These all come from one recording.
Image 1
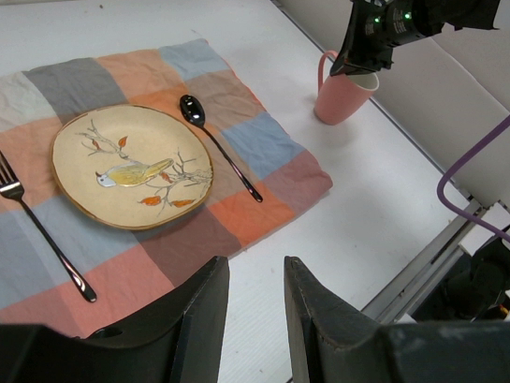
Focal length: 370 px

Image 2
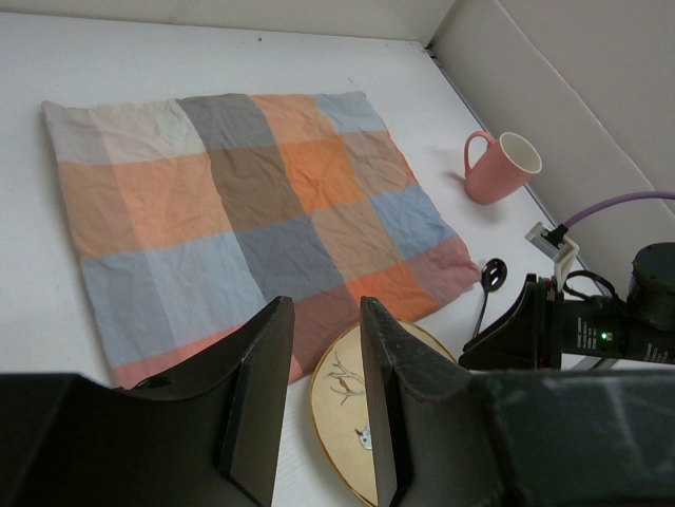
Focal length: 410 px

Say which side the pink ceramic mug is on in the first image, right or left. Right
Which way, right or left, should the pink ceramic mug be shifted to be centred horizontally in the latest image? Left
